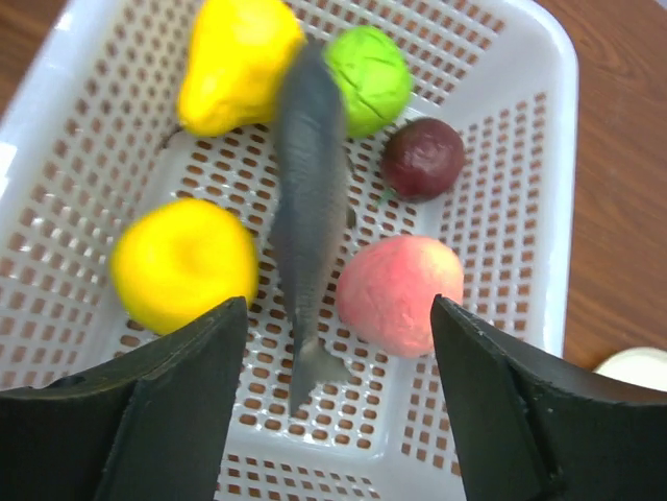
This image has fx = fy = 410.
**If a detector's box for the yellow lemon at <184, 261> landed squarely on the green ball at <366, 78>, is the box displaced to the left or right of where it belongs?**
Right.

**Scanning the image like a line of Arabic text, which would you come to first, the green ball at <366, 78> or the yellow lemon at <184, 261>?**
The green ball.

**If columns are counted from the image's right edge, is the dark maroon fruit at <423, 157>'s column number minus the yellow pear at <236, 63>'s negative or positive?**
Negative.

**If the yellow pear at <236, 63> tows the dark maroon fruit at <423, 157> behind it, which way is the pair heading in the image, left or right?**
Left.

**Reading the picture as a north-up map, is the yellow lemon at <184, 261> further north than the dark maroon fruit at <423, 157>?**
No.

